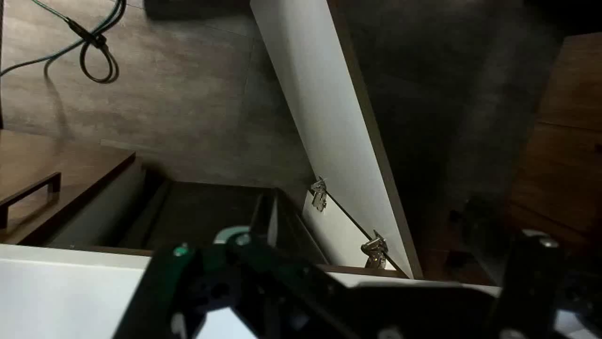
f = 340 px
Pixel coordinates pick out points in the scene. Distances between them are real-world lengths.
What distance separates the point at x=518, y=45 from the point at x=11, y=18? 1.83 m
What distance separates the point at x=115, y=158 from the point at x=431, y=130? 1.18 m
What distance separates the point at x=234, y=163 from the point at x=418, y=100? 0.78 m
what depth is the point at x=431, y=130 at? 1.45 m
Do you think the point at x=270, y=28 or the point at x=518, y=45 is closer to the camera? the point at x=270, y=28
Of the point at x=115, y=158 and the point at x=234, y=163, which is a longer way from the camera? the point at x=234, y=163
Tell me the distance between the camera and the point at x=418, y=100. 1.41 m
